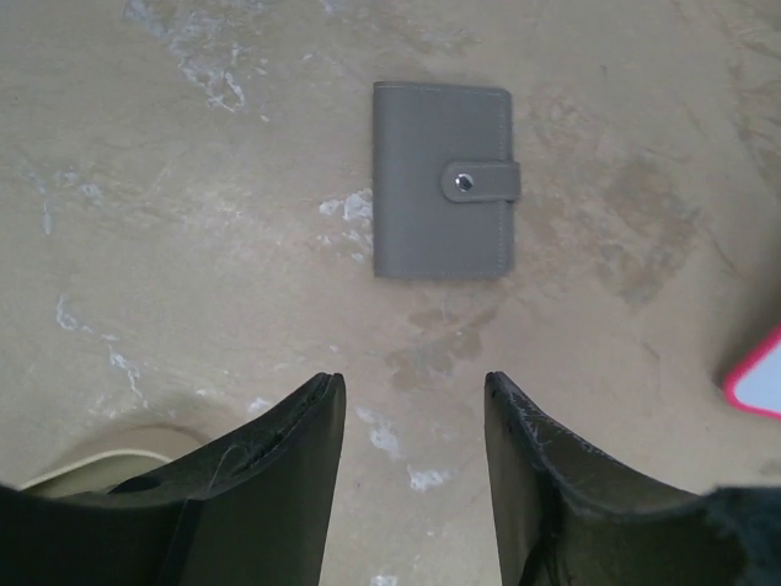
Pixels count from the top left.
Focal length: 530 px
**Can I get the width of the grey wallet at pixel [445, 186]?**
3 inches.

